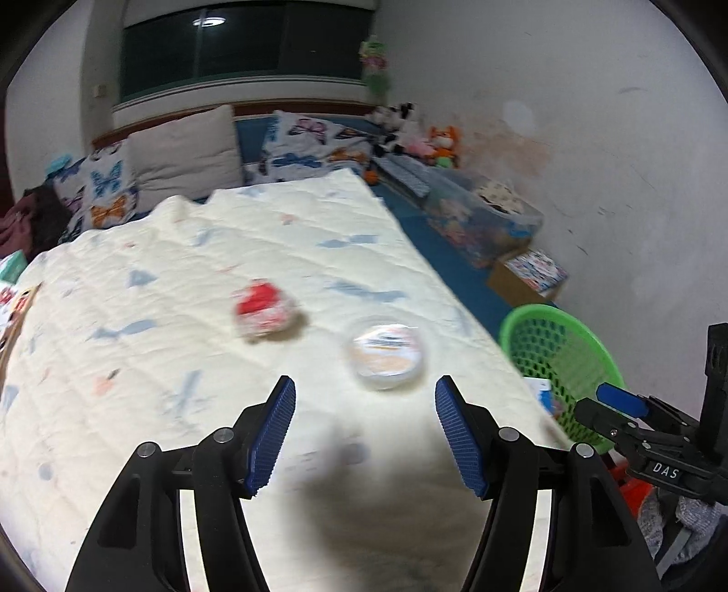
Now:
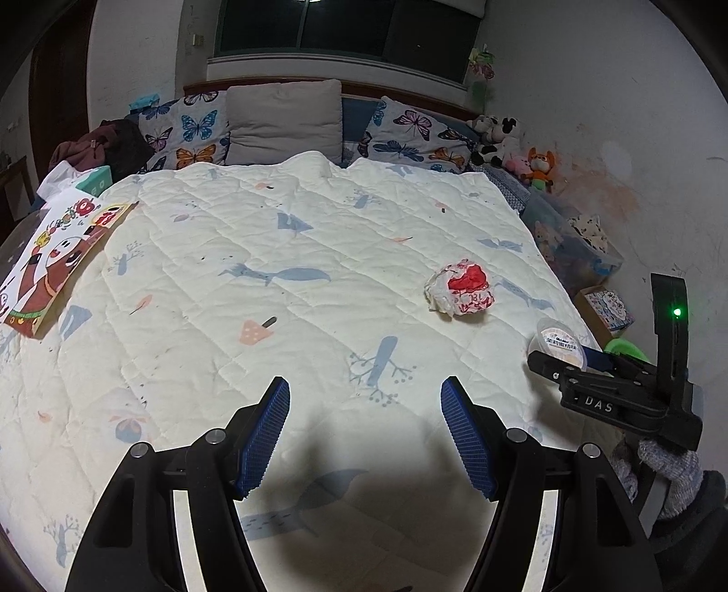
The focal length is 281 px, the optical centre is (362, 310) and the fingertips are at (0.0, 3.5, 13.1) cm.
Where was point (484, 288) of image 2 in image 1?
[272, 305]
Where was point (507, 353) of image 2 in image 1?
[319, 366]
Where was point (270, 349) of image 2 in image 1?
[112, 396]
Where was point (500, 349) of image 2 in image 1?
[311, 363]
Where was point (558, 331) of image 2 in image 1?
[388, 328]
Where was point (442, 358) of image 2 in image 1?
[239, 385]
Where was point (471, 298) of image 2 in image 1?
[258, 318]
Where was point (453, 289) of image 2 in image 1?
[239, 314]
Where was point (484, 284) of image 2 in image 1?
[270, 301]
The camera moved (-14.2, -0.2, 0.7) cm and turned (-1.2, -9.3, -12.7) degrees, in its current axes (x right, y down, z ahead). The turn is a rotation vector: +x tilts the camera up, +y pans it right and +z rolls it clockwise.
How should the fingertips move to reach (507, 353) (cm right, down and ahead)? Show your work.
In image 1: (319, 366)
Lens distortion: too large to triangulate
Depth ≈ 23.8 cm
Right of the camera ≈ 13.6 cm
Down from the camera ≈ 4.1 cm
Offset = (right, down, depth) - fingertips = (13.6, 4.1, 23.8) - (0.0, 3.5, 13.1) = (13.6, 0.6, 10.7) cm
Between the fingers? no
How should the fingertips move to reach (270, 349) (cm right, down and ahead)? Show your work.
In image 1: (112, 396)
Lens distortion: too large to triangulate
Depth ≈ 20.0 cm
Right of the camera ≈ -6.9 cm
Down from the camera ≈ 2.9 cm
Offset = (right, down, depth) - fingertips = (-6.9, 2.9, 20.0) - (0.0, 3.5, 13.1) = (-6.9, -0.6, 6.9) cm
Between the fingers? no
